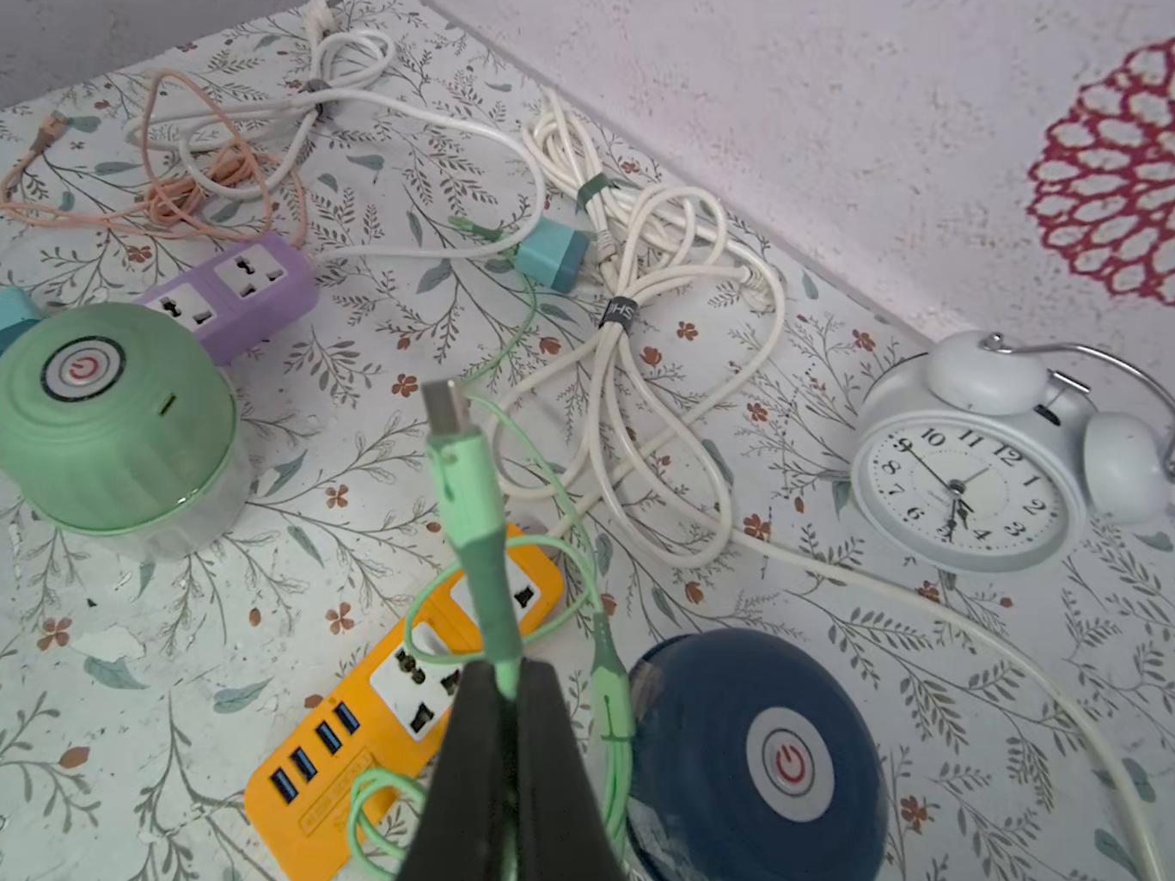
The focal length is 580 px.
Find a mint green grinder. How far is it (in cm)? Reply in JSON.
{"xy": [111, 429], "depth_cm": 22.0}
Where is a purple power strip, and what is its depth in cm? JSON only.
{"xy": [249, 289], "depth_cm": 36.4}
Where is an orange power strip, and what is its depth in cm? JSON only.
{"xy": [381, 718], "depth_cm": 25.2}
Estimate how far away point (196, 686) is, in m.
0.28
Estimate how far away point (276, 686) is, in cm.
27.9
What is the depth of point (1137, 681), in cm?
34.2
